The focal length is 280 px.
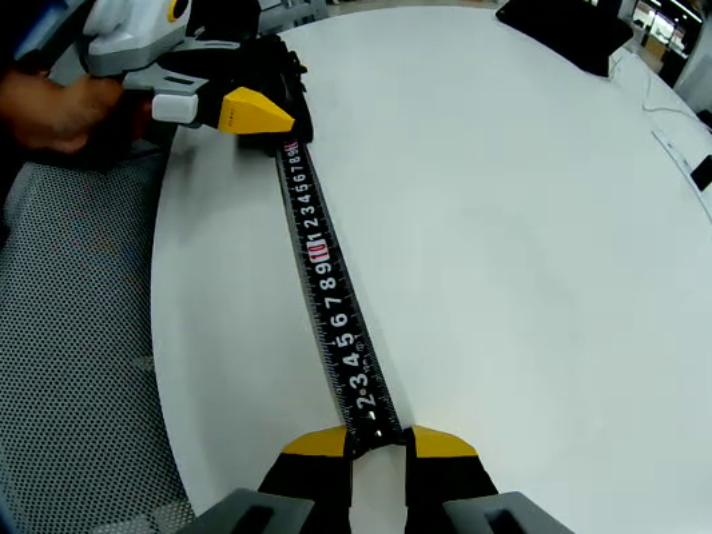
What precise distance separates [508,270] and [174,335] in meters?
0.210

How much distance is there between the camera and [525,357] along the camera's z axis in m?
0.122

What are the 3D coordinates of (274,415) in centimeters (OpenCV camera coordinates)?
(-4.4, 7.6, 12.8)

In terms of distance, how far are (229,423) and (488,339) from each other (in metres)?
0.148

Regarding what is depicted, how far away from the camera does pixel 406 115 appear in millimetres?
202

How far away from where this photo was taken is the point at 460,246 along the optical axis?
15.1cm

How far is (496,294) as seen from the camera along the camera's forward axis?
0.452 ft

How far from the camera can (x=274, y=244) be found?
0.169 m

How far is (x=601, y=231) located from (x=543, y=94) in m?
0.173

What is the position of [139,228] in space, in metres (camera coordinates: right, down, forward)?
(-0.196, -0.038, 0.199)

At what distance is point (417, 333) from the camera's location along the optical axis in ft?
0.446

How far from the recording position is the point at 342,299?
0.415 feet

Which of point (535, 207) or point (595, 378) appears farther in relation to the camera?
point (535, 207)

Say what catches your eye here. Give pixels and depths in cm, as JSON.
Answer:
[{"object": "case", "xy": [265, 82], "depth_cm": 16.7}, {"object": "blade", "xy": [331, 301], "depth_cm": 12.7}]

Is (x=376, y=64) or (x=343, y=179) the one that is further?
(x=376, y=64)

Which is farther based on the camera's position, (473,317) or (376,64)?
(376,64)

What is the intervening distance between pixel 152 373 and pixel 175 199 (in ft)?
0.467

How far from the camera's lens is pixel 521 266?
0.142 meters
